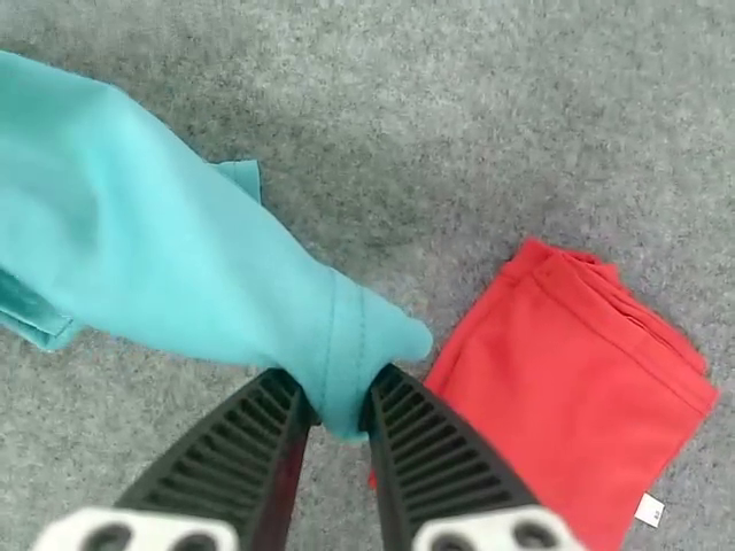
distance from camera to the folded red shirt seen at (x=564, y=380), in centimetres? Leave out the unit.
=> 28.6
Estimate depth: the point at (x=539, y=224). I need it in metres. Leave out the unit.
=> 0.309
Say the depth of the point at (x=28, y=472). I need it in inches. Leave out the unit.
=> 10.3
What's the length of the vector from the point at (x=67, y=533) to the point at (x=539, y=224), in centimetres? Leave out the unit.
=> 28.4
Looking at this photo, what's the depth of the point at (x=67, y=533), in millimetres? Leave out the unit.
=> 69
